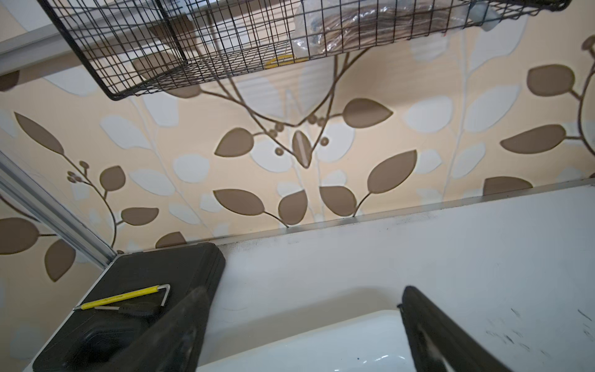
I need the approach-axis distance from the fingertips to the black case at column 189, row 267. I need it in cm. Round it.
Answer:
Estimated 21 centimetres.
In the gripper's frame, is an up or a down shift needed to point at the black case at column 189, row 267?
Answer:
Move the gripper down.
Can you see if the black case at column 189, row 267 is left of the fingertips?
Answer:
yep
